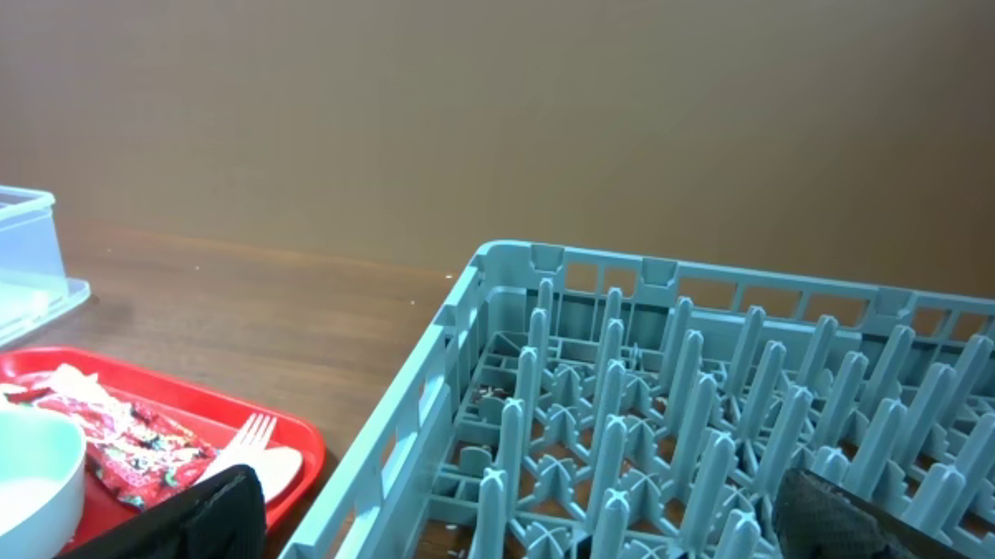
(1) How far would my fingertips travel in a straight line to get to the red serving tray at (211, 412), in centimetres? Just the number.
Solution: 35.9
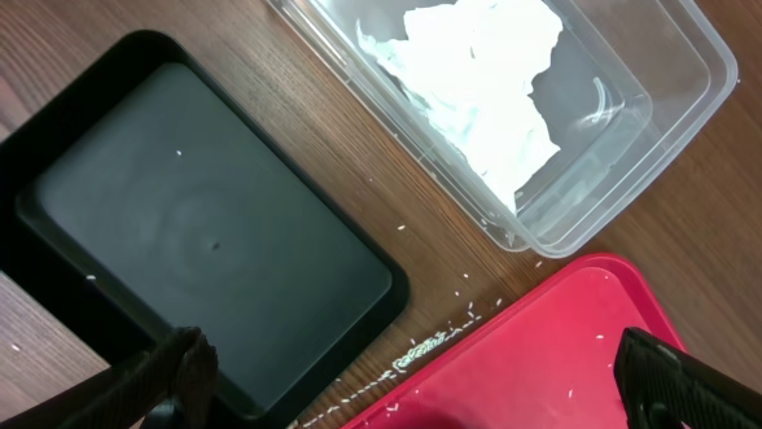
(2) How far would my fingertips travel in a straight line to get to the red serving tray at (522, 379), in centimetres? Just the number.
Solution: 30.8
